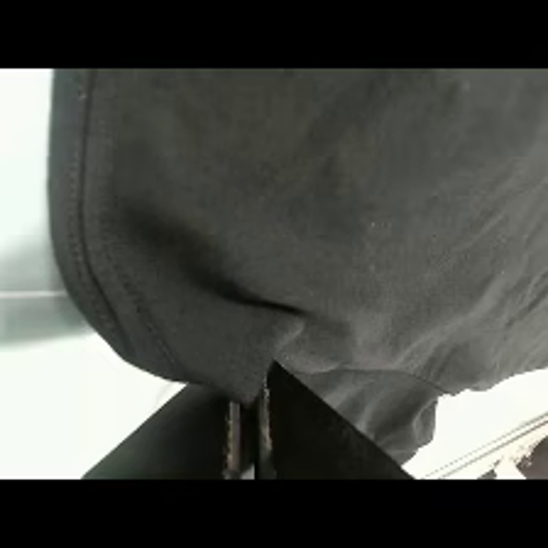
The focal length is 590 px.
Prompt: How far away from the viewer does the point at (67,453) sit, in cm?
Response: About 17.4 centimeters.

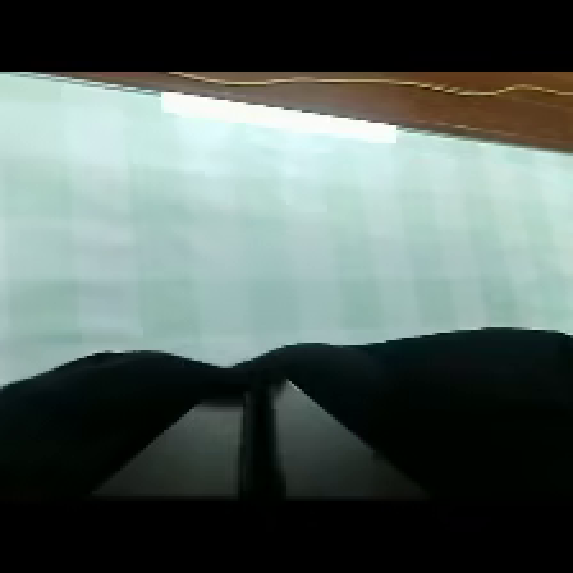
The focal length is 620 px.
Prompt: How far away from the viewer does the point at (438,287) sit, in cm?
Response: About 50.5 centimeters.

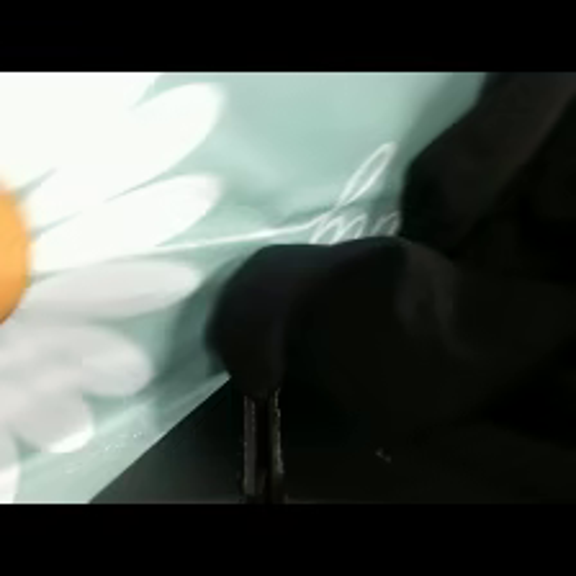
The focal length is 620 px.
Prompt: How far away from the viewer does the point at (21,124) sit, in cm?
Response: About 9.9 centimeters.

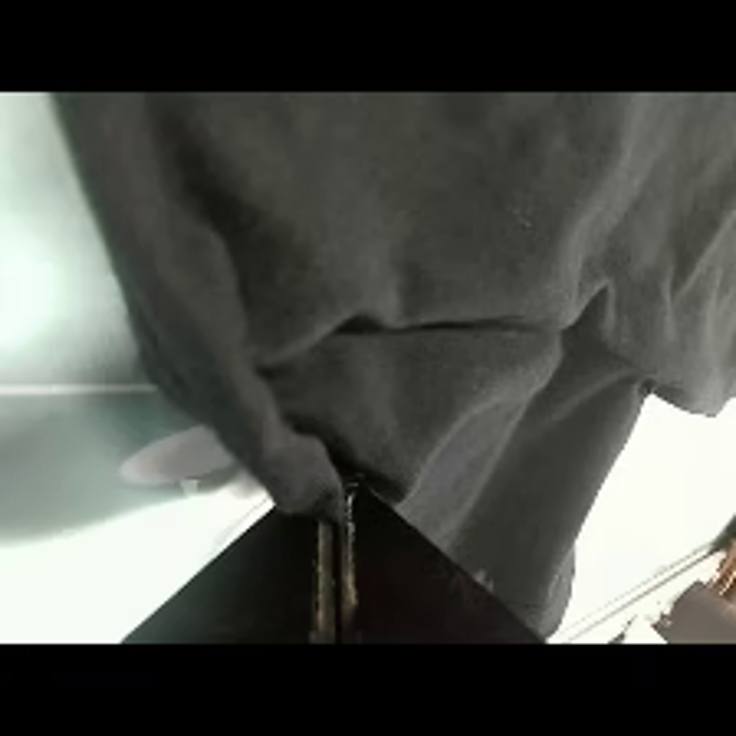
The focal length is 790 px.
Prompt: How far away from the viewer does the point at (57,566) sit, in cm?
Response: About 14.0 centimeters.

